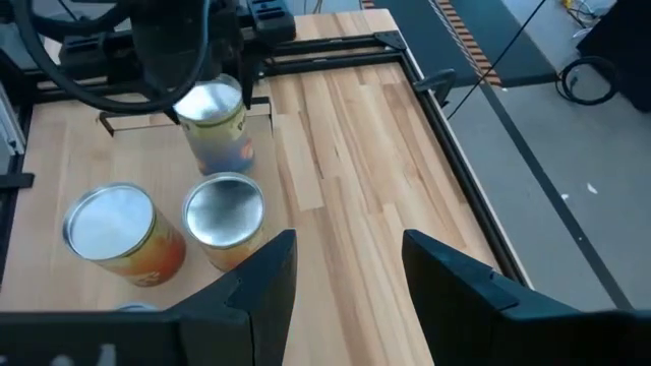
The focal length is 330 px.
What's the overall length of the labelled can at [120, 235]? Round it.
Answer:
Roughly 0.11 m at its longest.
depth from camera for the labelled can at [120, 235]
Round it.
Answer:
0.26 m or so.
